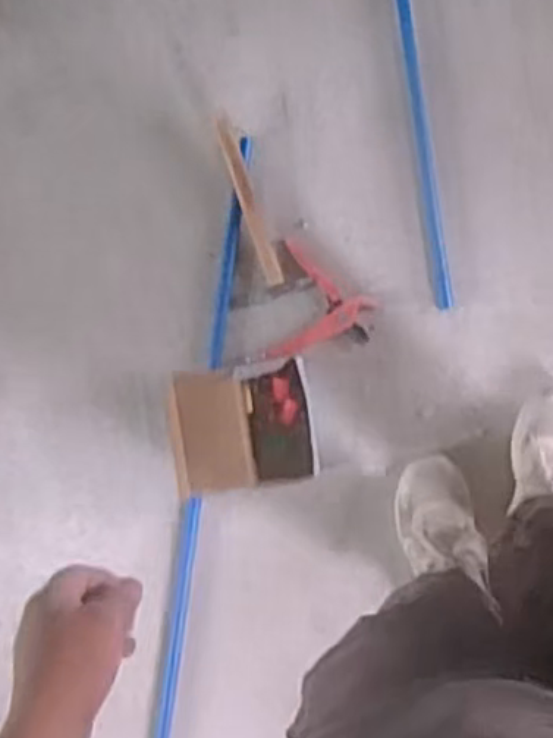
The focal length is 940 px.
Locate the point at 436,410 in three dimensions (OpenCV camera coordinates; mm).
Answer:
(245, 62, 1437)

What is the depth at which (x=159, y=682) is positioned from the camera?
1.520 meters

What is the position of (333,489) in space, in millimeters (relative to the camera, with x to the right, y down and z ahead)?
(89, 184, 1462)

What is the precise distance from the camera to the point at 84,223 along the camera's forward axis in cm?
153.7

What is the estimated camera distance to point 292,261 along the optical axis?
145.0 centimetres

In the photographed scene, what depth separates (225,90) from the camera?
149.3 centimetres

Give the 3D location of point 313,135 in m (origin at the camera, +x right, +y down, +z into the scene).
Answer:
(0.058, -0.366, 1.452)

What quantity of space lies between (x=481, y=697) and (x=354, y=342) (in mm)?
873

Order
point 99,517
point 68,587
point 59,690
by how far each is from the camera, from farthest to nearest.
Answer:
point 99,517 > point 68,587 > point 59,690

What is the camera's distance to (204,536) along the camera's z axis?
4.874ft

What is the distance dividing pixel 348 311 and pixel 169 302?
11.71 inches

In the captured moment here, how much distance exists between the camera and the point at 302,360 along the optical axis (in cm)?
144.2

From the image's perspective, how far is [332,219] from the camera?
1.441 m

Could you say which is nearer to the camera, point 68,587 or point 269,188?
point 68,587

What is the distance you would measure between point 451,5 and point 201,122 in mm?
433

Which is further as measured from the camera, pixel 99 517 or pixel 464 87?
pixel 99 517

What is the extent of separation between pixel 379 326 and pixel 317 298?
0.341 ft

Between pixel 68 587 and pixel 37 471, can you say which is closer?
pixel 68 587

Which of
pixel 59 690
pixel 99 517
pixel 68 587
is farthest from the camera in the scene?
pixel 99 517

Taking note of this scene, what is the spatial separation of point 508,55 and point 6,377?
3.094 feet

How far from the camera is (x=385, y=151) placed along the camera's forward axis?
142.7 cm

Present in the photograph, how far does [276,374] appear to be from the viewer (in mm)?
1414

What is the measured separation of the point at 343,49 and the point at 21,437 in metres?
0.813
